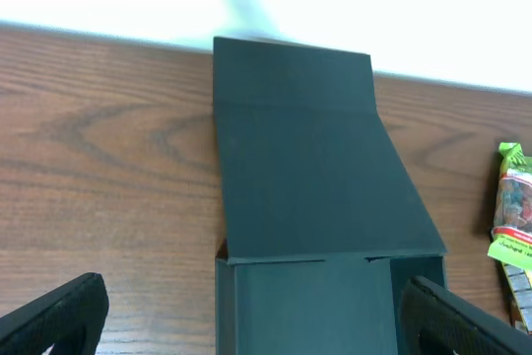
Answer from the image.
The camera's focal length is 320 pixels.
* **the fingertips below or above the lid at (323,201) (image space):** below
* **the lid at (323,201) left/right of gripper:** right
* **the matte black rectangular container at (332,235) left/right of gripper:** right
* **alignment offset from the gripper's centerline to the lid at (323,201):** 6.6 centimeters right / 7.4 centimeters down
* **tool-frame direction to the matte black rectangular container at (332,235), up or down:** down
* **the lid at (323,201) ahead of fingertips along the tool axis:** 18.0 centimeters
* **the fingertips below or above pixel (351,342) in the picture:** above
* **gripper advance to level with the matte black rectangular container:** 15.0 centimeters
